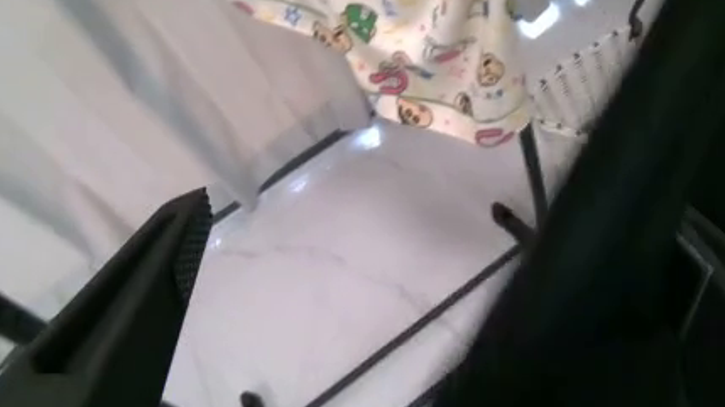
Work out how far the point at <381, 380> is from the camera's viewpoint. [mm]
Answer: Somewhere near 1154 millimetres.
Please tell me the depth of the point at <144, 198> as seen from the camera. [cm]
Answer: About 155.6 centimetres.
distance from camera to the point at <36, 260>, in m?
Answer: Estimated at 1.489 metres.
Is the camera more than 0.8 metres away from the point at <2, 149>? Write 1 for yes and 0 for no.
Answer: 1
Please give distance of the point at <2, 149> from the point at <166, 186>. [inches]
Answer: Roughly 15.8 inches.
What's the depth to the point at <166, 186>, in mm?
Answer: 1562 millimetres from the camera.
